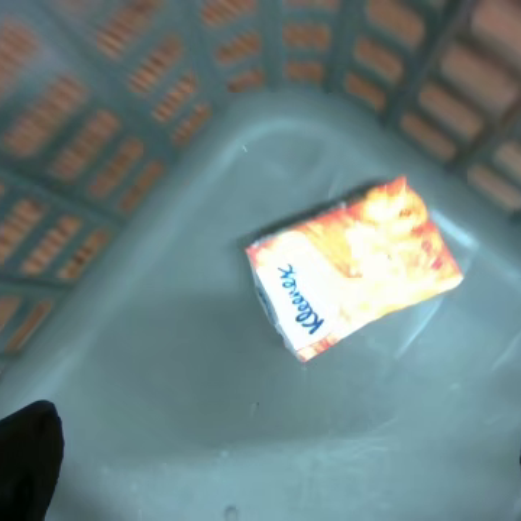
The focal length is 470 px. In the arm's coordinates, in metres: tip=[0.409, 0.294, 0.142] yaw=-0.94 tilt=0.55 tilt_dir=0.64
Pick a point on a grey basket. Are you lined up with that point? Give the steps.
Grey basket: at (16, 113)
Where the gripper would land: (284, 359)
Error right in the picture ≈ -0.073 m
Error up in the picture ≈ 0.076 m
Picture right, in the arm's axes = (cos(yaw), sin(yaw)) = (cos(-0.94), sin(-0.94)) = (0.590, -0.808)
Picture up, in the arm's axes = (-sin(yaw), cos(yaw)) = (0.808, 0.590)
Move = error right * picture right + error up * picture up = -0.073 * (0.590, -0.808) + 0.076 * (0.808, 0.590) = (0.018, 0.104) m
Goal = tip + move = (0.409, 0.294) + (0.018, 0.104) = (0.427, 0.398) m
Length of the move = sqrt(0.018^2 + 0.104^2) = 0.106 m
Lined up (within 0.02 m)? 0.106 >= 0.02, so no
